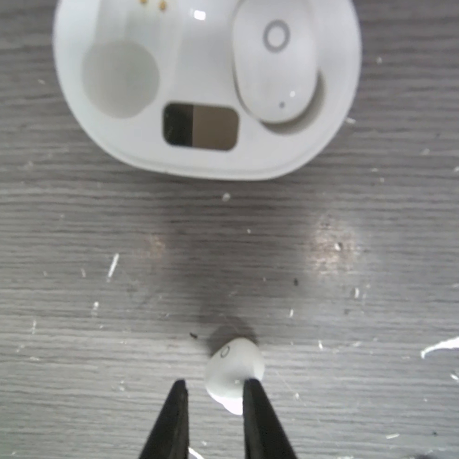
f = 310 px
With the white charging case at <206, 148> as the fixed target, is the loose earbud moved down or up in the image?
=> Up
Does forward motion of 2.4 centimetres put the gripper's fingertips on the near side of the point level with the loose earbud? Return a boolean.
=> False
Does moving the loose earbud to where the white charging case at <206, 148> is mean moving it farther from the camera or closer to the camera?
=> Closer
